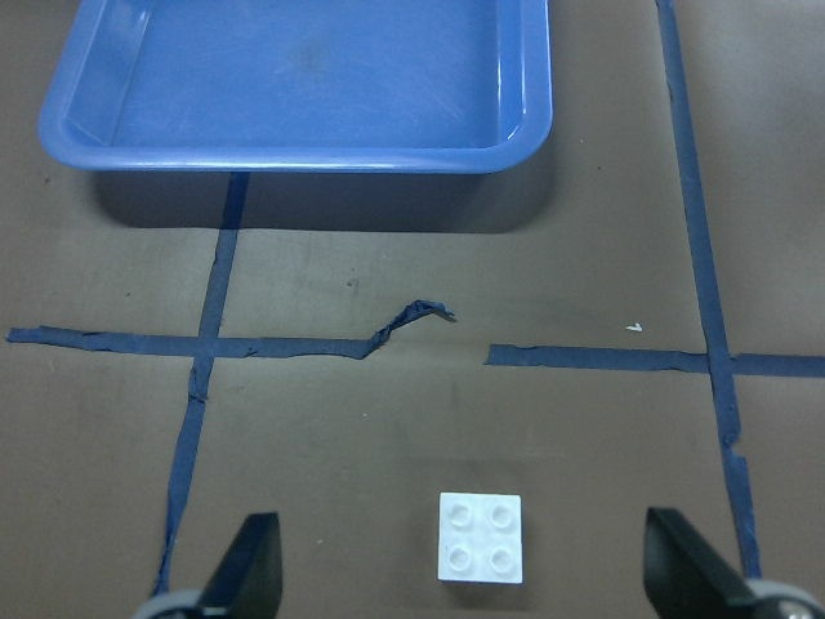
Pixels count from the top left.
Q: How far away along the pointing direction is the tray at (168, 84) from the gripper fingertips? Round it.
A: 21 centimeters
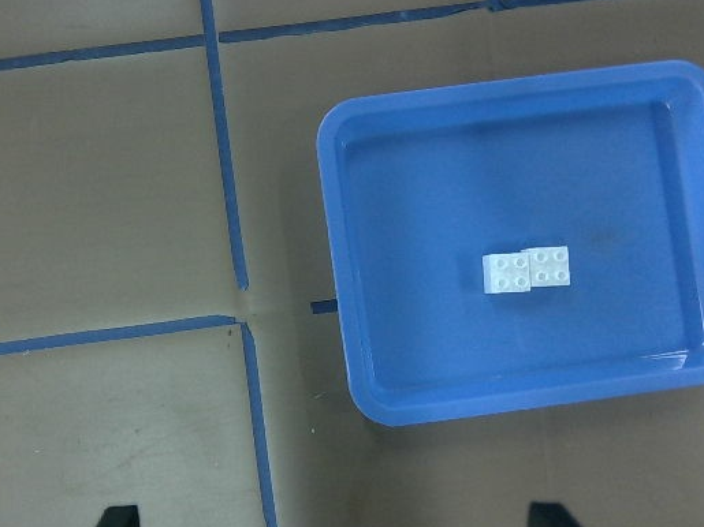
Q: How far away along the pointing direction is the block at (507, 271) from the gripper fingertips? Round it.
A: 36 centimeters
